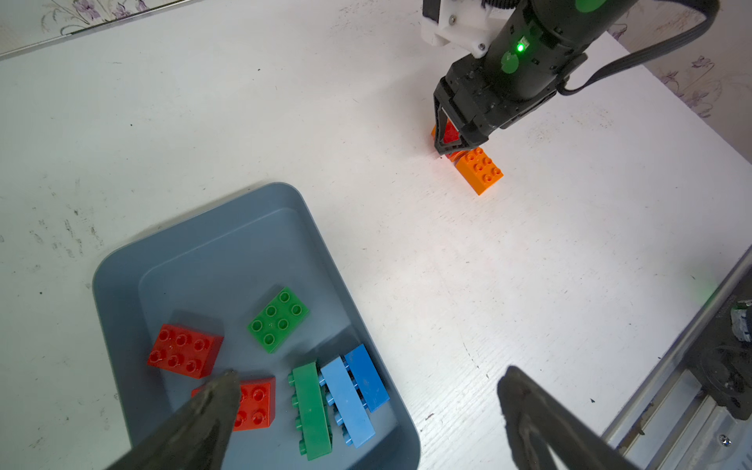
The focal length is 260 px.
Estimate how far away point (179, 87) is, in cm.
33.6
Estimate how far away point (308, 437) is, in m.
0.207
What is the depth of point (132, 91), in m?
0.327
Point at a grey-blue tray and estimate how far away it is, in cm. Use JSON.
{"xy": [122, 284], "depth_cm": 24.1}
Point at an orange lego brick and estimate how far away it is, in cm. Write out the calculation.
Pixel: (479, 170)
Edges: (466, 179), (490, 159)
Size in pixels = sqrt((490 - 466)^2 + (179 - 159)^2) = 31 px
Physical size: about 3.7 cm
Depth = focal length * physical size / size in pixels = 260 * 3.7 / 31 = 31.0 cm
